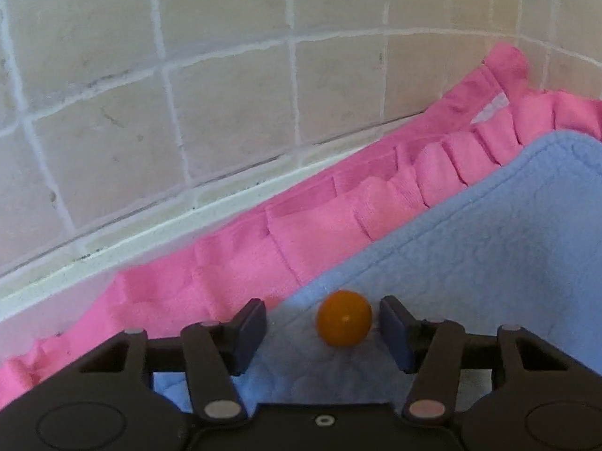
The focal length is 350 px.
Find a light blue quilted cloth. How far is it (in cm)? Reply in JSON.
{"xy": [534, 253], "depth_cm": 18.4}
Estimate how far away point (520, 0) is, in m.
0.275
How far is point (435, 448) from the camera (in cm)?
4.9
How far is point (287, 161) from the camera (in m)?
0.220
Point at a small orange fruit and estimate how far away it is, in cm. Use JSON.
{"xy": [344, 317], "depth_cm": 13.9}
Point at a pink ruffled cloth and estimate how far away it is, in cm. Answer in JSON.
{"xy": [247, 257], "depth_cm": 18.7}
